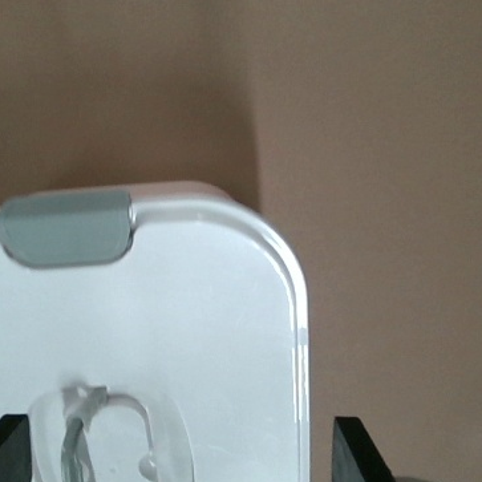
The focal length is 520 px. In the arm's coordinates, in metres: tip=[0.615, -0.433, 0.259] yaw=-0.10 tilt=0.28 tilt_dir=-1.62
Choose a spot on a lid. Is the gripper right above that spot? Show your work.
Lid: at (185, 323)
Where the gripper would land: (189, 296)
Gap right in the image ≈ -0.003 m
Gap up in the image ≈ -0.015 m
Image right, in the arm's axes = (cos(yaw), sin(yaw)) = (cos(-0.10), sin(-0.10)) = (0.995, -0.100)
Image up, in the arm's axes = (-sin(yaw), cos(yaw)) = (0.100, 0.995)
Move = gap right × image right + gap up × image up = -0.003 × (0.995, -0.100) + (-0.015) × (0.100, 0.995) = (-0.004, -0.015) m
Target = tip + move = (0.615, -0.433) + (-0.004, -0.015) = (0.611, -0.448) m
Distance to move = √((-0.004)² + (-0.015)²) = 0.016 m
Lined up (within 0.02 m)? 0.016 < 0.02, so yes
